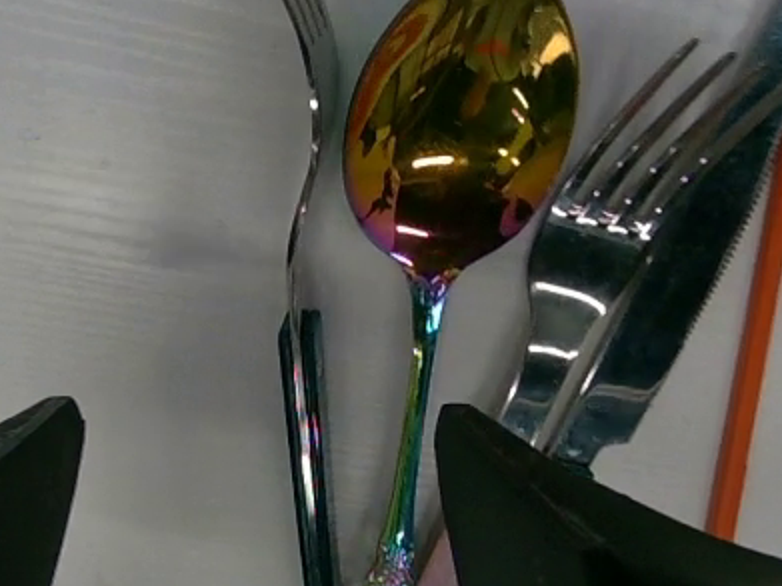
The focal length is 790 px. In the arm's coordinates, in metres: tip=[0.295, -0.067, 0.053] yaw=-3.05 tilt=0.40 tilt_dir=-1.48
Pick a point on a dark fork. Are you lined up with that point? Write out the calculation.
Dark fork: pixel (305, 435)
Going straight down, the gripper lands at: (263, 325)
Gap right in the picture ≈ 0.009 m
Gap up in the picture ≈ -0.029 m
Picture right, in the arm's axes = (cos(yaw), sin(yaw)) = (cos(-3.05), sin(-3.05)) = (-0.996, -0.091)
Picture up, in the arm's axes = (-sin(yaw), cos(yaw)) = (0.091, -0.996)
Move = gap right × picture right + gap up × picture up = 0.009 × (-0.996, -0.091) + (-0.029) × (0.091, -0.996) = (-0.012, 0.028) m
Goal = tip + move = (0.295, -0.067) + (-0.012, 0.028) = (0.283, -0.039) m
Distance to move = √((-0.012)² + 0.028²) = 0.030 m
Lined up (within 0.02 m)? 0.030 ≥ 0.02, so no
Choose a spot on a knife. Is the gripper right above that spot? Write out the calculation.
Knife: pixel (695, 237)
Going straight down, the gripper lands at: (263, 325)
Gap right in the picture ≈ 0.091 m
Gap up in the picture ≈ 0.025 m
Picture right, in the arm's axes = (cos(yaw), sin(yaw)) = (cos(-3.05), sin(-3.05)) = (-0.996, -0.091)
Picture up, in the arm's axes = (-sin(yaw), cos(yaw)) = (0.091, -0.996)
Move = gap right × picture right + gap up × picture up = 0.091 × (-0.996, -0.091) + 0.025 × (0.091, -0.996) = (-0.088, -0.033) m
Goal = tip + move = (0.295, -0.067) + (-0.088, -0.033) = (0.207, -0.100) m
Distance to move = √((-0.088)² + (-0.033)²) = 0.094 m
Lined up (within 0.02 m)? 0.094 ≥ 0.02, so no
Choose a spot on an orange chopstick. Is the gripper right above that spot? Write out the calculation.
Orange chopstick: pixel (755, 317)
Going straight down, the gripper lands at: (263, 325)
Gap right in the picture ≈ 0.110 m
Gap up in the picture ≈ 0.006 m
Picture right, in the arm's axes = (cos(yaw), sin(yaw)) = (cos(-3.05), sin(-3.05)) = (-0.996, -0.091)
Picture up, in the arm's axes = (-sin(yaw), cos(yaw)) = (0.091, -0.996)
Move = gap right × picture right + gap up × picture up = 0.110 × (-0.996, -0.091) + 0.006 × (0.091, -0.996) = (-0.109, -0.016) m
Goal = tip + move = (0.295, -0.067) + (-0.109, -0.016) = (0.186, -0.083) m
Distance to move = √((-0.109)² + (-0.016)²) = 0.110 m
Lined up (within 0.02 m)? 0.110 ≥ 0.02, so no
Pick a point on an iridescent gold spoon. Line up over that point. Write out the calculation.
Iridescent gold spoon: pixel (457, 97)
Going straight down, the gripper lands at: (263, 325)
Gap right in the picture ≈ 0.033 m
Gap up in the picture ≈ 0.059 m
Picture right, in the arm's axes = (cos(yaw), sin(yaw)) = (cos(-3.05), sin(-3.05)) = (-0.996, -0.091)
Picture up, in the arm's axes = (-sin(yaw), cos(yaw)) = (0.091, -0.996)
Move = gap right × picture right + gap up × picture up = 0.033 × (-0.996, -0.091) + 0.059 × (0.091, -0.996) = (-0.027, -0.062) m
Goal = tip + move = (0.295, -0.067) + (-0.027, -0.062) = (0.268, -0.129) m
Distance to move = √((-0.027)² + (-0.062)²) = 0.068 m
Already lined up (within 0.02 m)? 0.068 ≥ 0.02, so no
